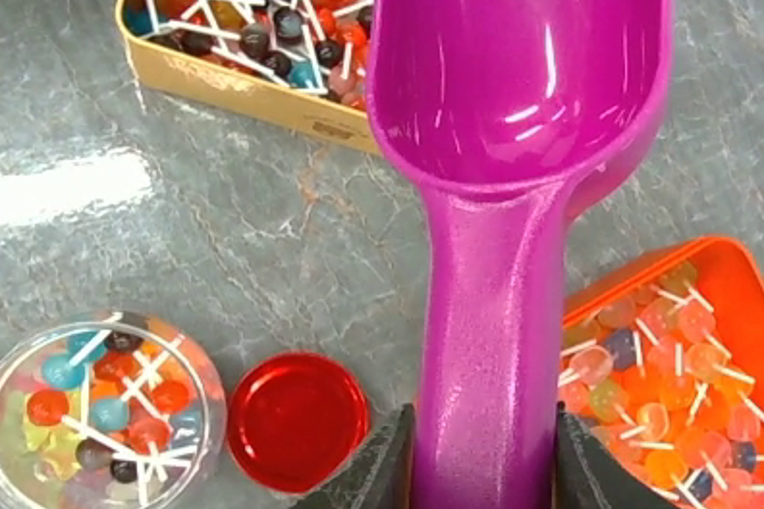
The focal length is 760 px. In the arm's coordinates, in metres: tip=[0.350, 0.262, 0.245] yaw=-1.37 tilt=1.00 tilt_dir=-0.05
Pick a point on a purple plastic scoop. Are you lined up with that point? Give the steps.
Purple plastic scoop: pixel (521, 64)
Spot straight below the gripper: (485, 436)
Offset right in the picture ≈ 0.011 m
Offset up in the picture ≈ 0.081 m
Picture right, in the arm's axes = (cos(yaw), sin(yaw)) = (cos(-1.37), sin(-1.37)) = (0.199, -0.980)
Picture up, in the arm's axes = (-sin(yaw), cos(yaw)) = (0.980, 0.199)
Move = offset right · picture right + offset up · picture up = 0.011 · (0.199, -0.980) + 0.081 · (0.980, 0.199) = (0.082, 0.005) m
New position = tip + move = (0.350, 0.262) + (0.082, 0.005) = (0.432, 0.267) m
Length of the move = √(0.082² + 0.005²) = 0.082 m
Lined up (within 0.02 m)? 0.082 ≥ 0.02, so no
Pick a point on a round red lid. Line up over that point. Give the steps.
Round red lid: pixel (298, 415)
Spot straight below the gripper: (485, 436)
Offset right in the picture ≈ -0.008 m
Offset up in the picture ≈ 0.000 m
Picture right, in the arm's axes = (cos(yaw), sin(yaw)) = (cos(-1.37), sin(-1.37)) = (0.199, -0.980)
Picture up, in the arm's axes = (-sin(yaw), cos(yaw)) = (0.980, 0.199)
Move = offset right · picture right + offset up · picture up = -0.008 · (0.199, -0.980) + 0.000 · (0.980, 0.199) = (-0.002, 0.008) m
New position = tip + move = (0.350, 0.262) + (-0.002, 0.008) = (0.348, 0.270) m
Length of the move = √((-0.002)² + 0.008²) = 0.008 m
Lined up to begin with (within 0.02 m)? 0.008 < 0.02, so yes
